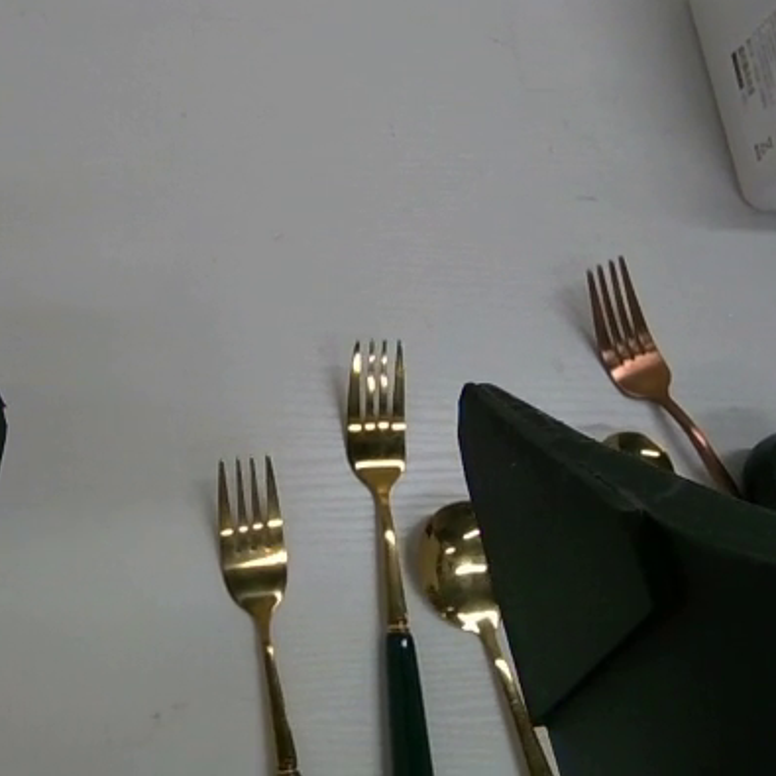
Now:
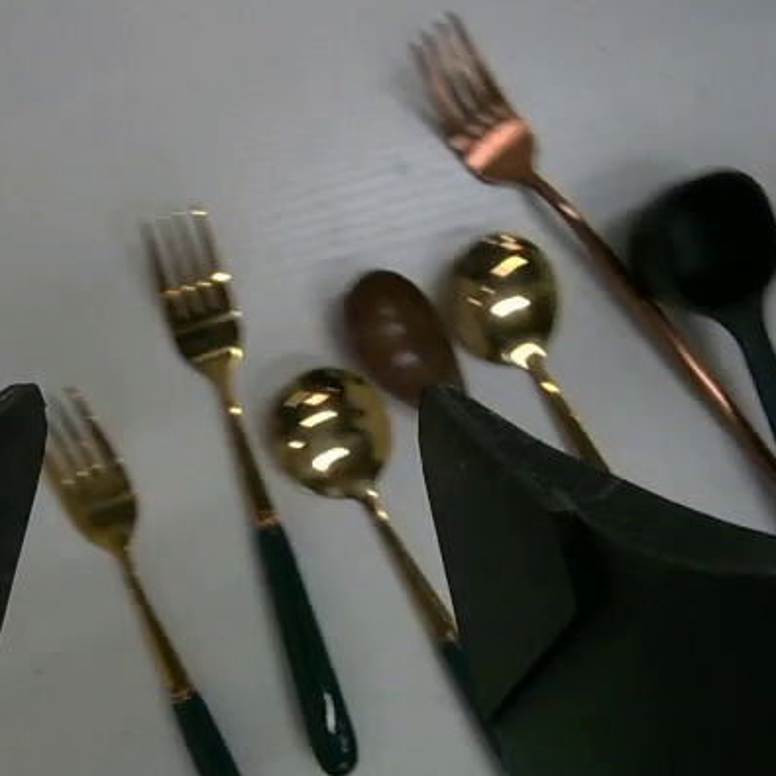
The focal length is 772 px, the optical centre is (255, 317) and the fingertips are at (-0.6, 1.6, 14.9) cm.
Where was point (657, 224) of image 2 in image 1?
[770, 462]
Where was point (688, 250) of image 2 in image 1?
out of view
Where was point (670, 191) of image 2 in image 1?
out of view
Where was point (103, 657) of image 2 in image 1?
[219, 714]
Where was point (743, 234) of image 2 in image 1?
out of view
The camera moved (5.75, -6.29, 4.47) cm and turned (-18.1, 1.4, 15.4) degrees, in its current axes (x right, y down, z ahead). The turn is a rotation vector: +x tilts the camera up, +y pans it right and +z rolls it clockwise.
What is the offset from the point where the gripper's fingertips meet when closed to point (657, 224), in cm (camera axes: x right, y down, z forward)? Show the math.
In image 1: (770, 462)
Lens distortion: small
Corrected for the turn = (770, 462) rotated by (18.1, -1.4, -15.4) degrees = (740, 78)
Shift in y = 78 - 224 = -146 px
Pixels from centre = 78 - 317 = -239 px
Depth = (focal length * move down - pixels from centre * move ahead) / shift = (772 * (-6.29) - (-239) * 4.47) / (-146) = (-4855.88 - (-1068.33)) / (-146) = -3787.55 / (-146) = 25.9 cm
Right of the camera ~ 13.6 cm
Down from the camera ~ -3.1 cm
From the fingertips = (right, down, depth) - fingertips = (13.6, -3.1, 25.9) - (-0.6, 1.6, 14.9) = (14.2, -4.7, 11.0) cm
If I closed now, would that point be between the fingertips? no
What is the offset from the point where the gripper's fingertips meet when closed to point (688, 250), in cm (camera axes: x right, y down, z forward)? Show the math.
In image 1: out of view, so can't triangulate
Depth ~ 25.3 cm
Right of the camera ~ 14.4 cm
Down from the camera ~ -2.2 cm
From the fingertips = (right, down, depth) - fingertips = (14.4, -2.2, 25.3) - (-0.6, 1.6, 14.9) = (15.0, -3.8, 10.4) cm
If I closed now, would that point be between the fingertips? no
